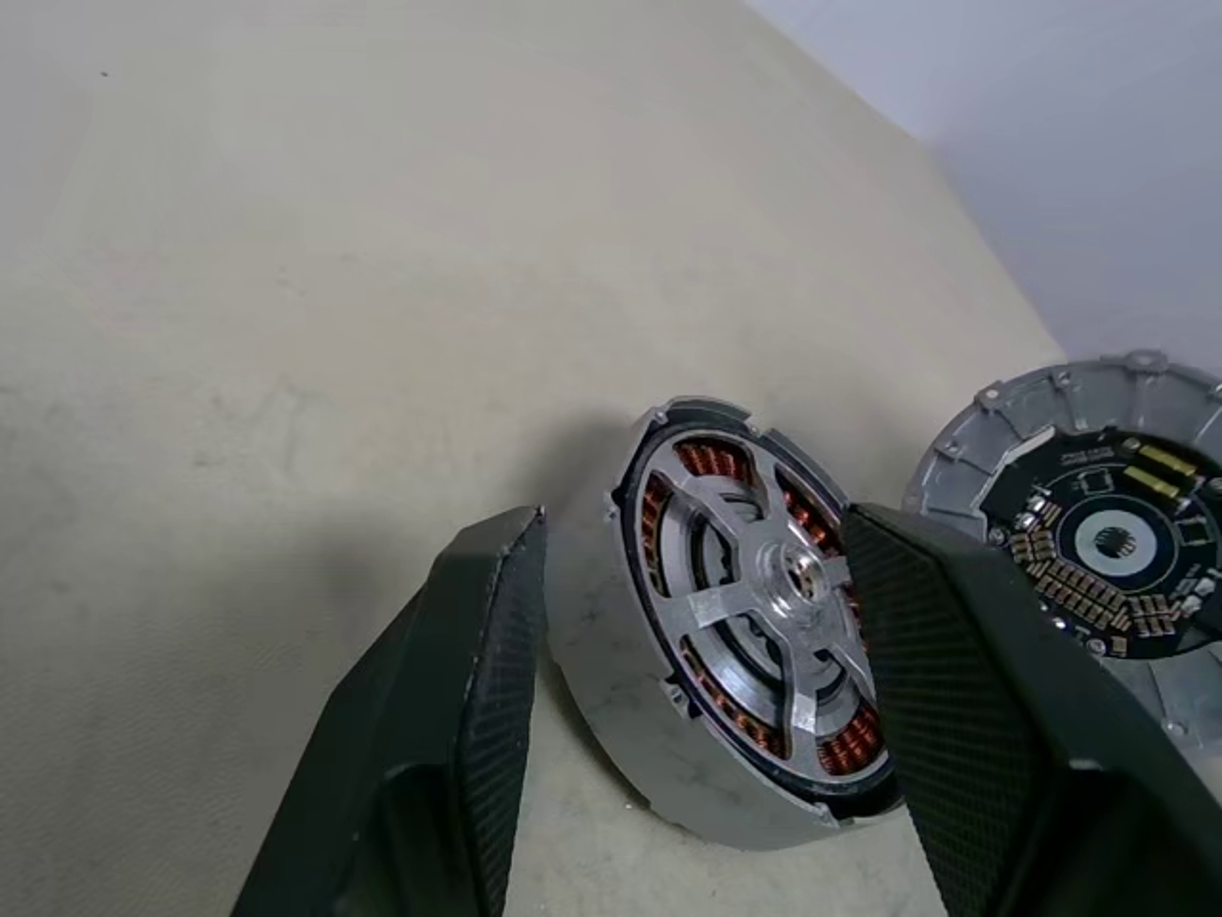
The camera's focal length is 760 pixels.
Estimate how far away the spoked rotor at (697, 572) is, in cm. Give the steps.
Real span: about 8.1 cm
Opposite edges: (666, 403), (748, 848)
Apparent span = sqrt((748 - 666)^2 + (848 - 403)^2) = 452 px
Distance from the camera = focal length * real span / apparent span = 760 * 8.1 / 452 = 13.6 cm
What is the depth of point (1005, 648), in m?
0.064
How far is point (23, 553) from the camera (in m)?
0.093
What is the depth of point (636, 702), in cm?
11.6
